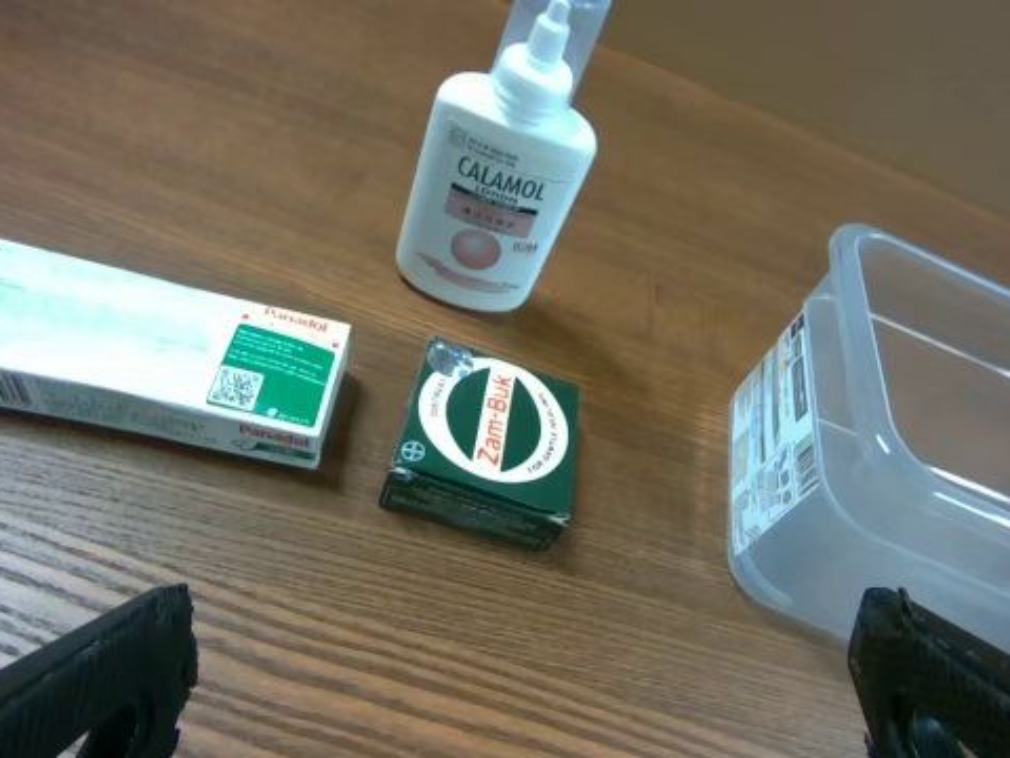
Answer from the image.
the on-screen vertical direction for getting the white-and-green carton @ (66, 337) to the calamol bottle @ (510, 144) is up
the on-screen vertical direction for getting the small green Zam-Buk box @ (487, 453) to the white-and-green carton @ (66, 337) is up
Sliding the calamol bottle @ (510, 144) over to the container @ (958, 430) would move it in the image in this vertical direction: down.
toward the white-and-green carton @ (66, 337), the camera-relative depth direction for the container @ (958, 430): closer
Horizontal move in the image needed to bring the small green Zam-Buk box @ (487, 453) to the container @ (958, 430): right.
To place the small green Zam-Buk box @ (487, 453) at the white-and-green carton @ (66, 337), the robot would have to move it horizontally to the left in the image.
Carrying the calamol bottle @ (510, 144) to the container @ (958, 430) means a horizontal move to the right in the frame.
